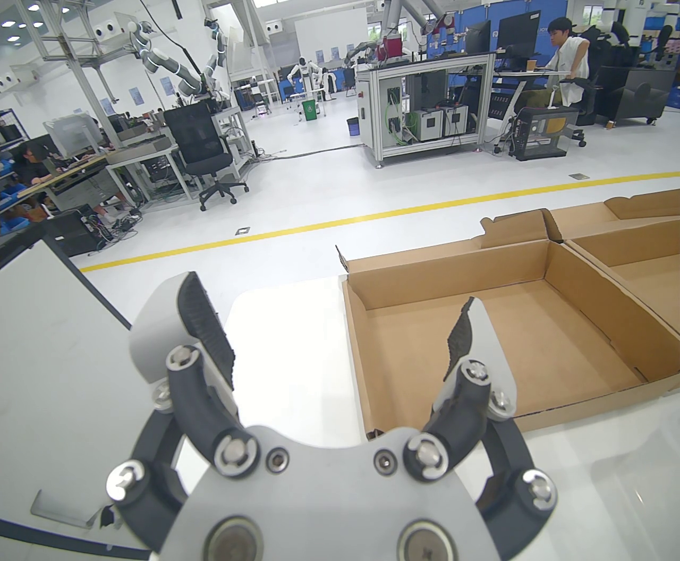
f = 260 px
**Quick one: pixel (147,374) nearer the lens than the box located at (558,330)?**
yep

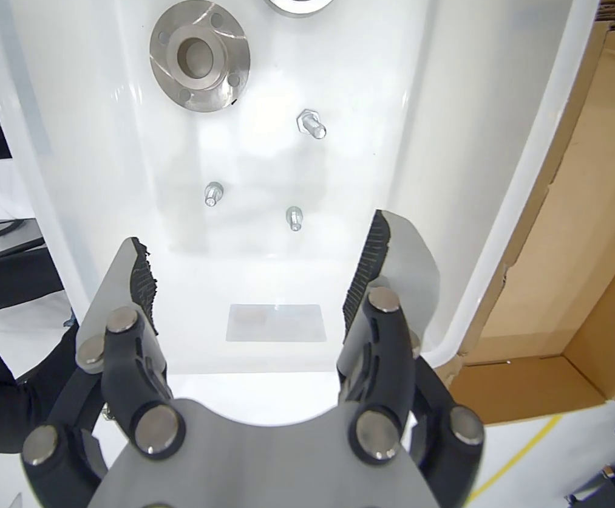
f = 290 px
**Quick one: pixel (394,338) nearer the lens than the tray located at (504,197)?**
yep

